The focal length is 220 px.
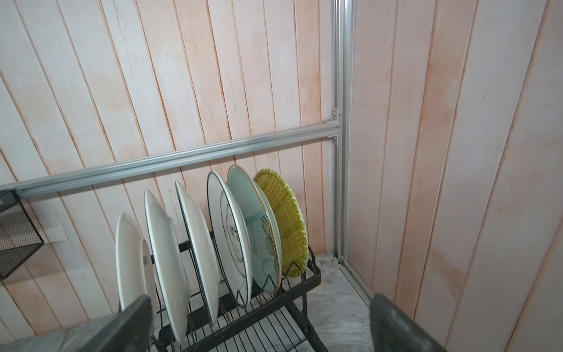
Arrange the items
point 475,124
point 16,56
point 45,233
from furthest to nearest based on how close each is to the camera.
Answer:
1. point 45,233
2. point 16,56
3. point 475,124

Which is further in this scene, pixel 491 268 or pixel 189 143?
pixel 189 143

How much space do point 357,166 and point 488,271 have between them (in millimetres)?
309

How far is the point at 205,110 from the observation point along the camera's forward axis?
0.52 metres

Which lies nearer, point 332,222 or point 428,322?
point 428,322

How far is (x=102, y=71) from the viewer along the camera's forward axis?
1.439 feet

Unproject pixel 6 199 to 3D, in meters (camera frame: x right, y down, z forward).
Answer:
(-0.554, 0.044, 0.390)

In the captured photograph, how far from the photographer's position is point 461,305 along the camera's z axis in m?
0.40

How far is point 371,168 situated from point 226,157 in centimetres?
35.7

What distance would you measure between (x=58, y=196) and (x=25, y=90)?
0.22 m

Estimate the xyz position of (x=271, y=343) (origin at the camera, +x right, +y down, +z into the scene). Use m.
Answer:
(-0.024, 0.329, 0.459)

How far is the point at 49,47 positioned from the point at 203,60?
299 mm

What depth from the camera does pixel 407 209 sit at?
47.3 cm

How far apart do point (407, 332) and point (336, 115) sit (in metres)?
0.55

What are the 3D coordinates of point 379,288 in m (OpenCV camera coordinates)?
(0.254, 0.278, 0.608)

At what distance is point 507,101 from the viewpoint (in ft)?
0.98

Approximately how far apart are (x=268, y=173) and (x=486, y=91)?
30.4 centimetres

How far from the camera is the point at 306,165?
64.0cm

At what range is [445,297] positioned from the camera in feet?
1.38

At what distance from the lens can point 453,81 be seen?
348 mm

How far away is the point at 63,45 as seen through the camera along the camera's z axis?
1.332 feet

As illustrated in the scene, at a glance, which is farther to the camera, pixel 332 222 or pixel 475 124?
pixel 332 222

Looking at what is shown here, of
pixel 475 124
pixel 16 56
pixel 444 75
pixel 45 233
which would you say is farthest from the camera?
pixel 45 233
